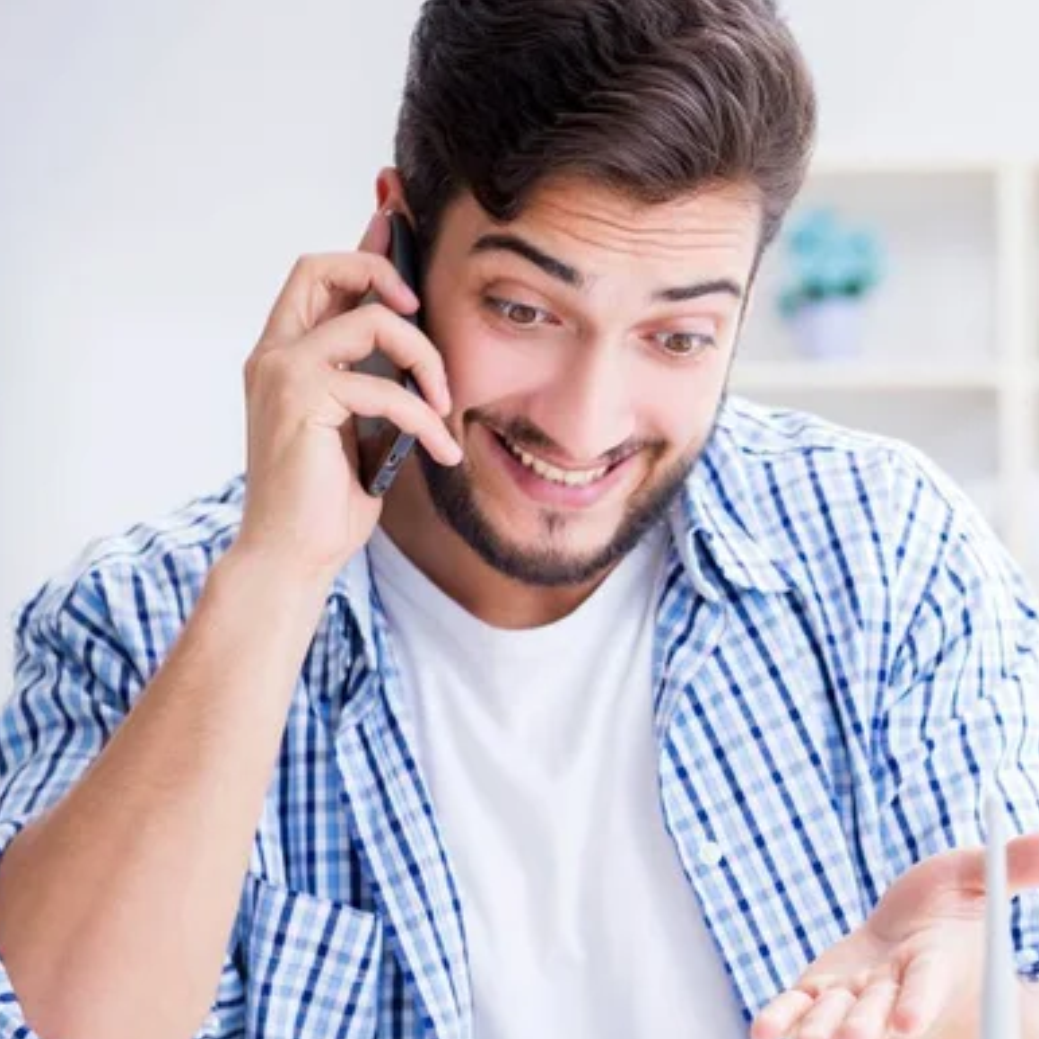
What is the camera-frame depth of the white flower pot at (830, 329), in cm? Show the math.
Edge pixels: (787, 324), (864, 324)
Actual size across the line of sight ≈ 13.3 cm
Apparent size = 864 - 787 = 77 px
Focal length ≈ 2350 px
Depth = focal length · actual size / apparent size = 2350 · 13.3 / 77 = 405.9 cm
